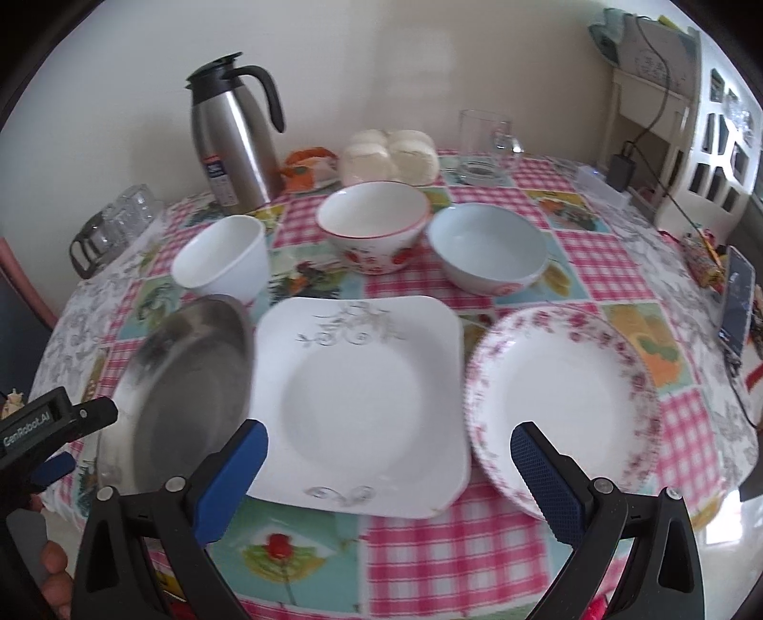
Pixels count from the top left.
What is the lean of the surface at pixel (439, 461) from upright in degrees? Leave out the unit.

57

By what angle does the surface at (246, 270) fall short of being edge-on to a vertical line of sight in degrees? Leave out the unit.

14

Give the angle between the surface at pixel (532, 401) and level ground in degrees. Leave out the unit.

3

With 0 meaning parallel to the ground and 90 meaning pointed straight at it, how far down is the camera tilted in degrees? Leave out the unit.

50

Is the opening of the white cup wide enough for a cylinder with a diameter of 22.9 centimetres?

no

